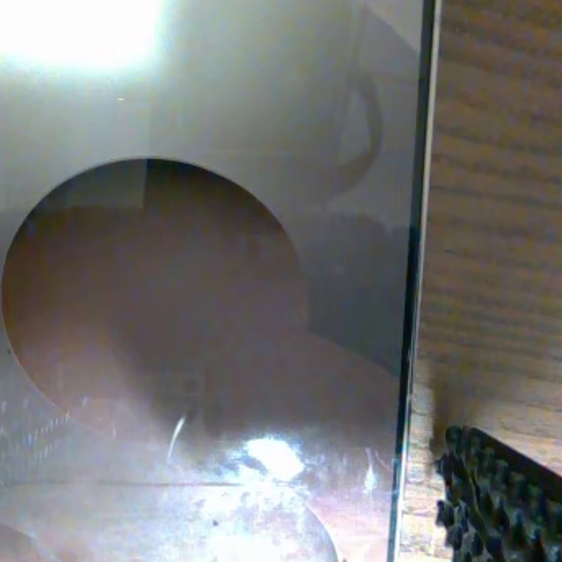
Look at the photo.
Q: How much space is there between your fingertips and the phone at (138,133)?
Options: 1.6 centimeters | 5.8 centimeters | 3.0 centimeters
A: 5.8 centimeters
